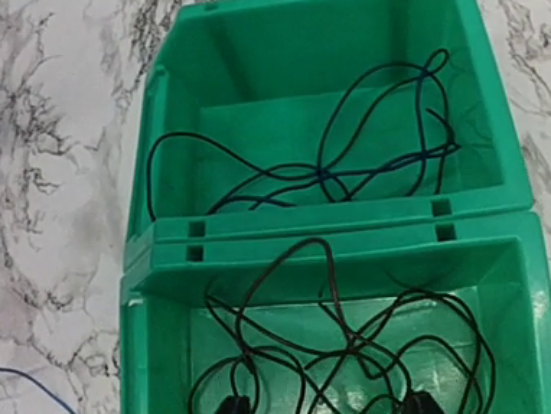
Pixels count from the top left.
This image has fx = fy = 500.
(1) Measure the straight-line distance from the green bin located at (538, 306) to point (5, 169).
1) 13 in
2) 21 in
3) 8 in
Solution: 1
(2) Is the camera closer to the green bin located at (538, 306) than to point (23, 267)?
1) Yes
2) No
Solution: 1
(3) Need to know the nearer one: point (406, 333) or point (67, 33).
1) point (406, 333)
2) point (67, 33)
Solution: 1
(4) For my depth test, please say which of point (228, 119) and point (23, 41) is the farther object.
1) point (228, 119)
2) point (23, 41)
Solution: 2
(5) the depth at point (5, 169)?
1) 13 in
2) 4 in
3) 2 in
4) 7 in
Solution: 1
